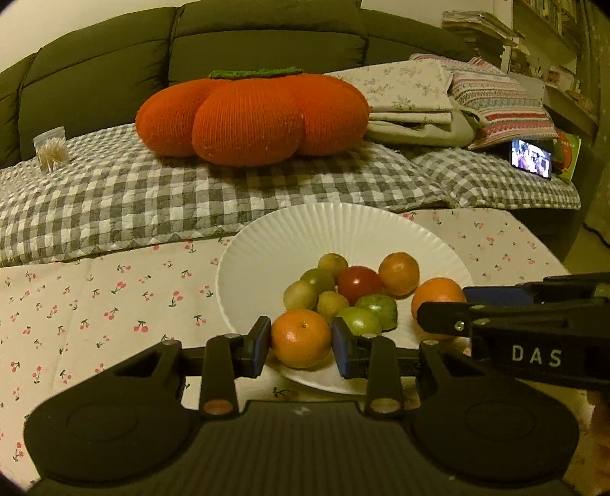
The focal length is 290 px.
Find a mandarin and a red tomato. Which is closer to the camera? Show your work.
Mandarin: at (301, 338), depth ≈ 13.6 cm
Red tomato: at (358, 284), depth ≈ 22.1 cm
Comparison: 13.6 < 22.1
Answer: mandarin
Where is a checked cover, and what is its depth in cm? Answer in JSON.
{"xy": [114, 206], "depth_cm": 28.0}
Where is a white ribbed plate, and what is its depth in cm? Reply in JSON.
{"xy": [267, 244], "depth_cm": 25.9}
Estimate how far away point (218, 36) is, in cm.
60.8
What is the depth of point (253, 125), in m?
0.280
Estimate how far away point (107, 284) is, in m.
0.246
